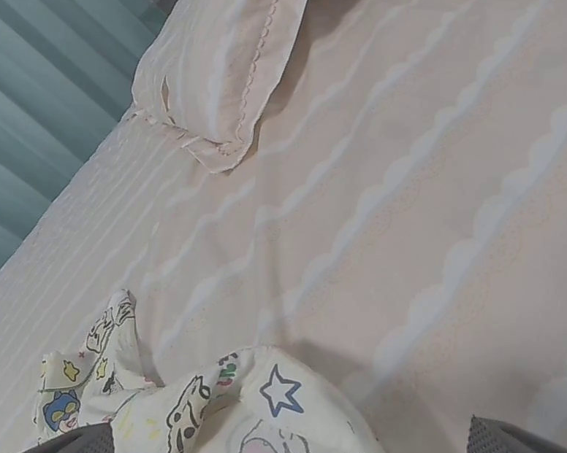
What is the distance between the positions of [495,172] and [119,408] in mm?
269

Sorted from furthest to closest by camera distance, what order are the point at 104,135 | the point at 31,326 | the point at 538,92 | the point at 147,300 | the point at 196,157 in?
the point at 104,135 → the point at 31,326 → the point at 196,157 → the point at 147,300 → the point at 538,92

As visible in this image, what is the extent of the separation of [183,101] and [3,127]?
3.825ft

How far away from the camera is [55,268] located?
62.5 cm

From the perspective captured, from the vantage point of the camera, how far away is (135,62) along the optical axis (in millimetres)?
1392

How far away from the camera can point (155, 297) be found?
333 millimetres

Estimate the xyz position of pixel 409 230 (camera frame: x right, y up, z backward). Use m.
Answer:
(0.073, -0.002, -0.213)

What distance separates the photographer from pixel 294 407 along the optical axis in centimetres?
16.3

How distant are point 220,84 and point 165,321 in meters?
0.267

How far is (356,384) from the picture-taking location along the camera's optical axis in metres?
0.178

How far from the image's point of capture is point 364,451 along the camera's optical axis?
13.4cm

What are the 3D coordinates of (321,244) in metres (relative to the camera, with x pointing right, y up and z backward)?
(0.025, -0.012, -0.252)

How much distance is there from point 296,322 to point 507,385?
12.4 cm

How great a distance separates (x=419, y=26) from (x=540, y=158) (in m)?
0.223

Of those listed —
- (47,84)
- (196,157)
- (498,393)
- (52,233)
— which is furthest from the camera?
(47,84)

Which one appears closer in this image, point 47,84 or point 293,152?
point 293,152

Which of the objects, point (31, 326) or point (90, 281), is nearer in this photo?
point (90, 281)

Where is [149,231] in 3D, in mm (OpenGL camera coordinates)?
(-157, -5, -429)

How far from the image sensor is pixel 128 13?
1310 millimetres

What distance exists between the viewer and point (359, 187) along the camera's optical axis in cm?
26.1

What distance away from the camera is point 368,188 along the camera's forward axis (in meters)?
0.255

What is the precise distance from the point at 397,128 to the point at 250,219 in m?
0.139

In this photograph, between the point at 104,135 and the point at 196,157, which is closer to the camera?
the point at 196,157
